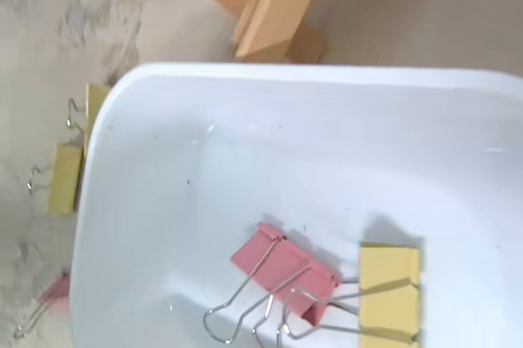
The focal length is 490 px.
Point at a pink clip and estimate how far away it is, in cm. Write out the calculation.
Location: (291, 270)
Edges: (249, 240), (326, 304)
Apparent size = √((326 − 249)² + (304 − 240)²) = 100 px
Physical size ≈ 5.2 cm
Distance = focal length × physical size / apparent size = 490 × 5.2 / 100 = 25.5 cm
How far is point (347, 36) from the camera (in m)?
0.249
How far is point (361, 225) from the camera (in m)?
0.234
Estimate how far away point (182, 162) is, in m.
0.291
